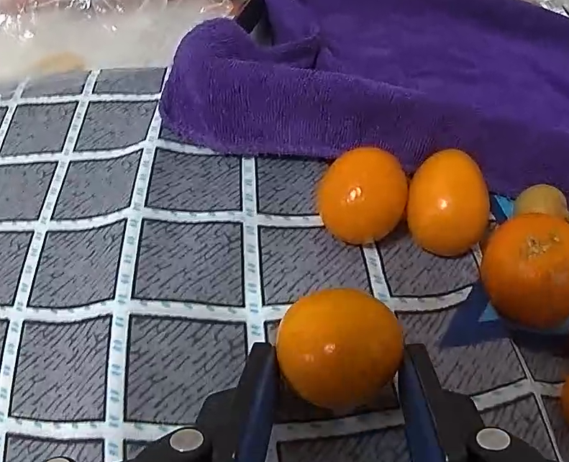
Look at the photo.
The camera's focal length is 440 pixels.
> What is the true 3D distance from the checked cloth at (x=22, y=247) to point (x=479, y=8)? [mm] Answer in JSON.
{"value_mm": 339}
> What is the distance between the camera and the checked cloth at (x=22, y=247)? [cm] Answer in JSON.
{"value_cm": 15.1}
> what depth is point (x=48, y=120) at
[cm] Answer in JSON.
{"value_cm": 19.5}
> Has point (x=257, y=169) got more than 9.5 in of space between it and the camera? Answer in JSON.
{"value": false}
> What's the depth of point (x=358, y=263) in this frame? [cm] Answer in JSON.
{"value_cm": 15.5}
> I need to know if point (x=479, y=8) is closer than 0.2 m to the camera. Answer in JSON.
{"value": false}
